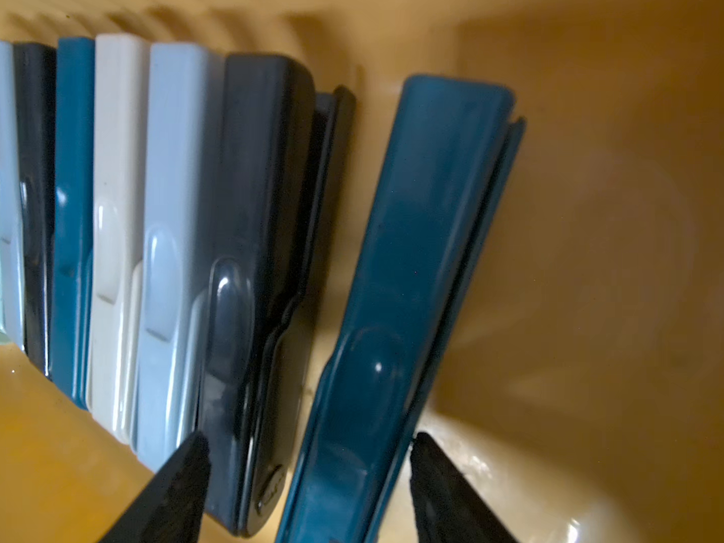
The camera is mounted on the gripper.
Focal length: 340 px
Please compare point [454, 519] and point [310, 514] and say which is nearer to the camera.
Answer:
point [454, 519]
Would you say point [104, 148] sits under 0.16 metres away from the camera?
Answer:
yes
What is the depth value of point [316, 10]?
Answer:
around 0.096 metres
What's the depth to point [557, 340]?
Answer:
around 0.100 metres
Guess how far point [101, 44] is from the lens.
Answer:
around 0.091 metres
